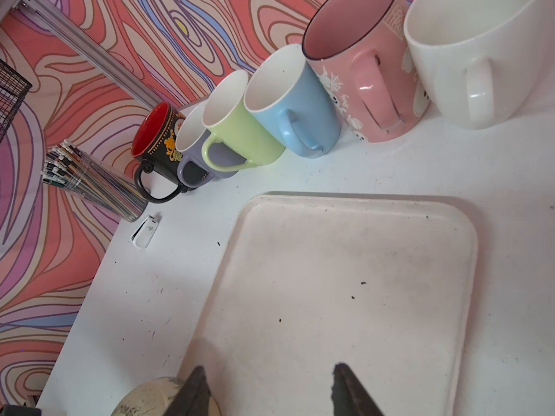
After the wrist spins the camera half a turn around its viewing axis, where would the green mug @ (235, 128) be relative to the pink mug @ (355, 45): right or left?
right
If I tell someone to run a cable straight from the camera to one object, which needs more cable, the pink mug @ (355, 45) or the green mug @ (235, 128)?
the green mug
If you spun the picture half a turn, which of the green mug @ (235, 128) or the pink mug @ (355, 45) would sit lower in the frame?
the pink mug
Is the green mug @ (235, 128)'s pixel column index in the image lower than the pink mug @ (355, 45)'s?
yes
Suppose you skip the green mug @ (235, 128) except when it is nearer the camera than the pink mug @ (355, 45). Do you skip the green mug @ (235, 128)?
yes
